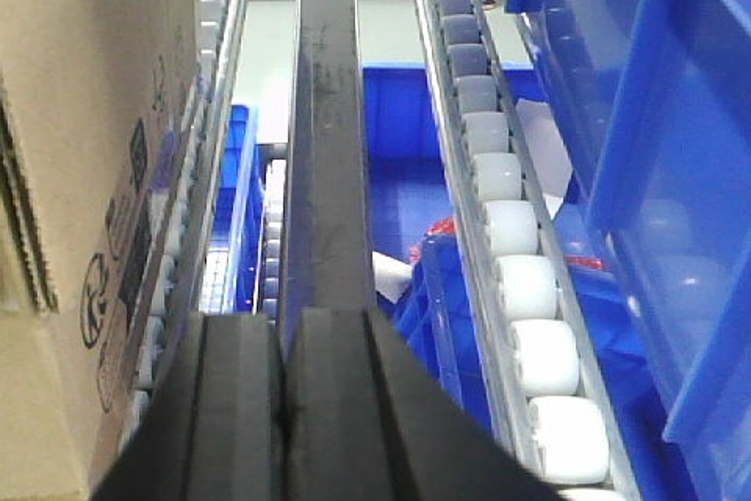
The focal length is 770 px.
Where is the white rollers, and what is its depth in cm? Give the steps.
Location: (510, 274)
Edges: (500, 289), (556, 285)
Size in pixels = sqrt((556 - 500)^2 + (289 - 285)^2) = 56 px
Real size: about 2.3 cm
Distance from the camera = focal length * real size / size in pixels = 770 * 2.3 / 56 = 31.6 cm
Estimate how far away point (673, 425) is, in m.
0.254
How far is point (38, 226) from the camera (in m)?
0.179
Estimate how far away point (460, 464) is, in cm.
7.2
